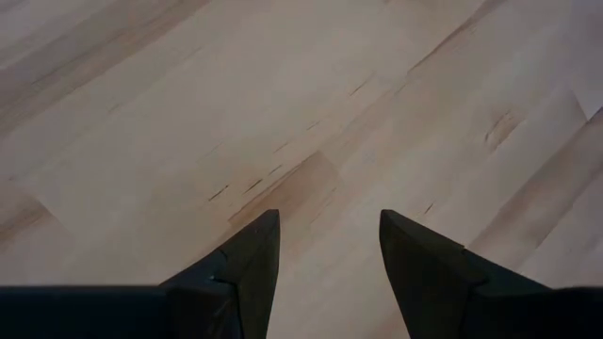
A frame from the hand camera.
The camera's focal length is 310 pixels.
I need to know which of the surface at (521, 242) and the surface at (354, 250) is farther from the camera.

the surface at (521, 242)

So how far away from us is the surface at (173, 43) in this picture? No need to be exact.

about 174 millimetres

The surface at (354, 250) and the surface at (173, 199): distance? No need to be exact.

about 119 millimetres

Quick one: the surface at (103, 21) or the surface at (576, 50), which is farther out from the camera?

the surface at (576, 50)

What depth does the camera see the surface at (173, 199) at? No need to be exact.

about 175 millimetres

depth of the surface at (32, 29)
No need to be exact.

about 155 millimetres

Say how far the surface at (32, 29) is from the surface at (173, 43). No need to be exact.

about 68 millimetres

